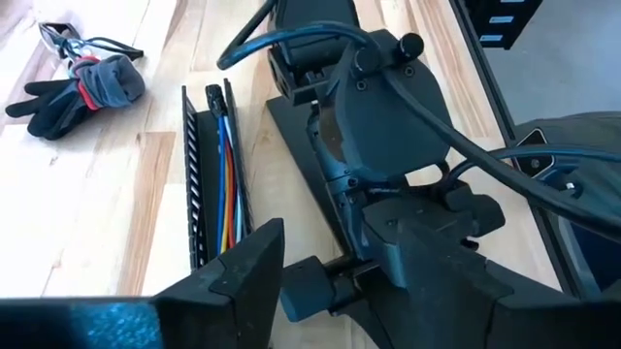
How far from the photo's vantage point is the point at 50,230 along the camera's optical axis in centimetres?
31.6

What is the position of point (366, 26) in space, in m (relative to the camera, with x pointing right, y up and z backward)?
(0.078, 0.221, -0.458)

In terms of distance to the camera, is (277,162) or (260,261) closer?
(260,261)

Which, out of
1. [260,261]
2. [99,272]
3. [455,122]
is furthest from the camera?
[455,122]

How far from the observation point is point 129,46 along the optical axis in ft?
1.430

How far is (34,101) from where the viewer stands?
346mm

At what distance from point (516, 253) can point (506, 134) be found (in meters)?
0.142

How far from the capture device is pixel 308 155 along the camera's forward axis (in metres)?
0.347

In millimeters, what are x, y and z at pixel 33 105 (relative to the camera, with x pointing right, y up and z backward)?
(-310, 80, -345)

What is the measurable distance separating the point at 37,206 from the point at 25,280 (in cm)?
7.8

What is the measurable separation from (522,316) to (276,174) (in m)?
0.303

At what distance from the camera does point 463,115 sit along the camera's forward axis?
14.83 inches

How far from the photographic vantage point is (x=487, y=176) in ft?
1.103

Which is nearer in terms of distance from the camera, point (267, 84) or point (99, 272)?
point (99, 272)

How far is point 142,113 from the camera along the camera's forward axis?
0.386 m

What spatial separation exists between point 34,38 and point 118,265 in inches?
15.68

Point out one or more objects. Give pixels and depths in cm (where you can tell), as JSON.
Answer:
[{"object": "slotted black tray", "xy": [199, 174], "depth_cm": 33.9}, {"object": "cables", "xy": [225, 184]}]

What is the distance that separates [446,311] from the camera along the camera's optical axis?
0.244ft
